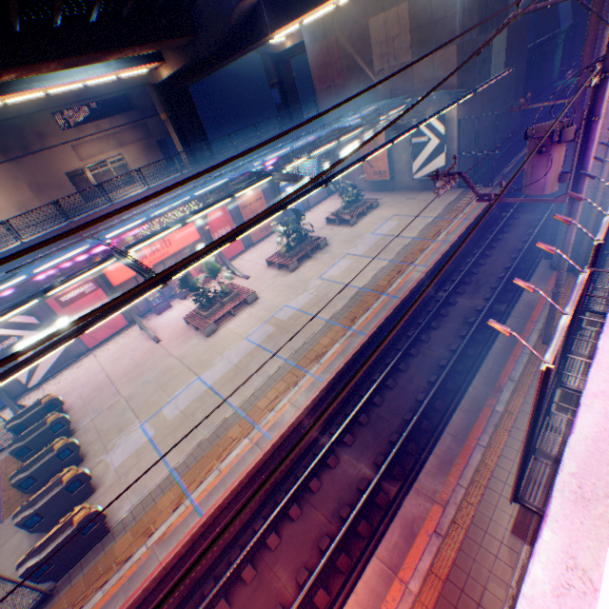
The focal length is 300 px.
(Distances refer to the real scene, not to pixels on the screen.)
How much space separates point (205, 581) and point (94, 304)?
1623cm

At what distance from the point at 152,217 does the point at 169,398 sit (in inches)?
329

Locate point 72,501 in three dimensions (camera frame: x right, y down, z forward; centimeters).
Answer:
(-821, 700, 1079)

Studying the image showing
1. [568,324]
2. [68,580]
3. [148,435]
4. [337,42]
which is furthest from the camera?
[337,42]

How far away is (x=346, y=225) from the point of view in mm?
24422

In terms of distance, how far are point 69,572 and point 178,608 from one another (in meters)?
3.53

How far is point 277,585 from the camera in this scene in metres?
8.64

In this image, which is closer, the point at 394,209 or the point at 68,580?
the point at 68,580

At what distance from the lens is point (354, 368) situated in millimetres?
13336

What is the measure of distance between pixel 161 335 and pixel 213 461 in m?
10.4

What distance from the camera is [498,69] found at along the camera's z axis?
2428 centimetres

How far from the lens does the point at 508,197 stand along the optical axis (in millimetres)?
22906

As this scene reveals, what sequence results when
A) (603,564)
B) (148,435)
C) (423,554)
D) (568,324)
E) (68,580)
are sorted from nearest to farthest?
(603,564) → (568,324) → (423,554) → (68,580) → (148,435)

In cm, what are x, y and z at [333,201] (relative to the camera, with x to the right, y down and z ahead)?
(286, -1017, 3000)

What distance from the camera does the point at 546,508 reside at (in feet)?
8.45

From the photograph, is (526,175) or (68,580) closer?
(526,175)

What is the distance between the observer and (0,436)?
14.1 meters

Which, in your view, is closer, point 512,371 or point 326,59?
point 512,371

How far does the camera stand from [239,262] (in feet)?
80.4

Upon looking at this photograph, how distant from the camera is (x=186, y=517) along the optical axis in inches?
380

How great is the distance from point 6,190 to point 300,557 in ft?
131

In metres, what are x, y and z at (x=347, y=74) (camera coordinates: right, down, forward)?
(3.48, -18.45, 24.45)

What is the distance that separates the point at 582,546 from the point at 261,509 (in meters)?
10.4
